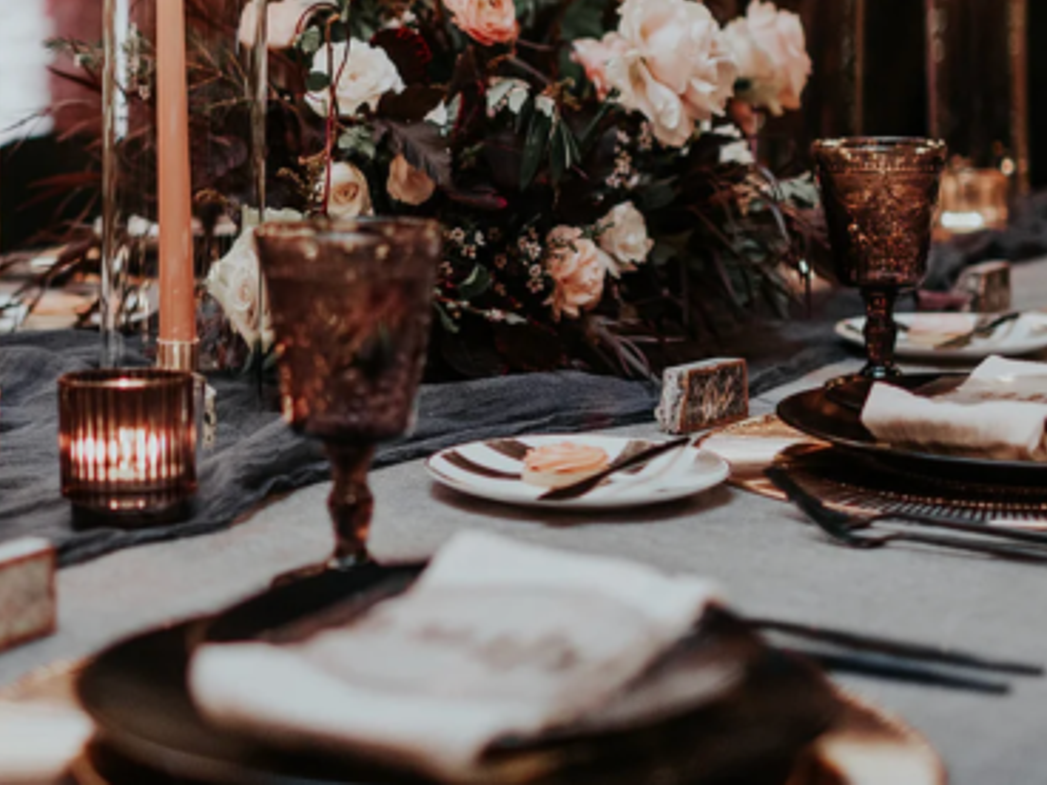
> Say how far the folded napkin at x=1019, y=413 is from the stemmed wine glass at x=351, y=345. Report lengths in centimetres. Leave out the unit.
45.5
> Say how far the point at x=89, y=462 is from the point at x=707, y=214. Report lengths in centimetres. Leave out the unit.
65.7
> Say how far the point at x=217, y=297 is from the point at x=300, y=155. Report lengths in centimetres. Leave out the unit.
23.1
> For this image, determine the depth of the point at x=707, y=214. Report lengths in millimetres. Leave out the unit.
2230
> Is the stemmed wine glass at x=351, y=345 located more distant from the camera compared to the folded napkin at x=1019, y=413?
no
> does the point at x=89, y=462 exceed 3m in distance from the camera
no
